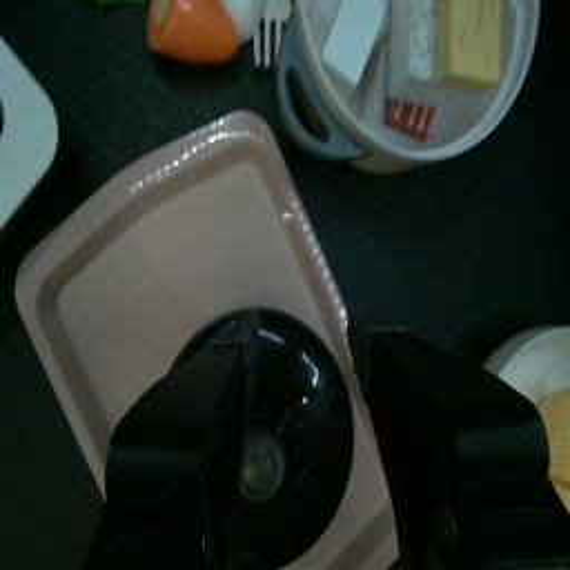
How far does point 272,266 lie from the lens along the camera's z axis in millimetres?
185

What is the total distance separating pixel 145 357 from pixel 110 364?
0.69 inches

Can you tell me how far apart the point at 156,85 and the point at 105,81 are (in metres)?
0.025

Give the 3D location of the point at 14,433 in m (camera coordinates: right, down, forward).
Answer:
(-0.137, 0.057, 0.174)

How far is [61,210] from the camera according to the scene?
17.2 cm

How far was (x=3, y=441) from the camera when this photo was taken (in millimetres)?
174

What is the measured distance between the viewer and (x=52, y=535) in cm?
17.8

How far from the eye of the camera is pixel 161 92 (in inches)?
6.99

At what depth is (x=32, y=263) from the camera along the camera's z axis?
160 mm

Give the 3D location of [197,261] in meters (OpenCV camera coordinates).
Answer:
(-0.046, -0.008, 0.180)

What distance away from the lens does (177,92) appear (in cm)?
17.9

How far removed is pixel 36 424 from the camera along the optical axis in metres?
0.175

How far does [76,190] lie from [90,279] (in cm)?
3.4

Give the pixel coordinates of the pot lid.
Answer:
(263, 457)

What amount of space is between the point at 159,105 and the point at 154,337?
89mm

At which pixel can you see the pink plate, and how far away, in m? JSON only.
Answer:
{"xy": [134, 268], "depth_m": 0.176}
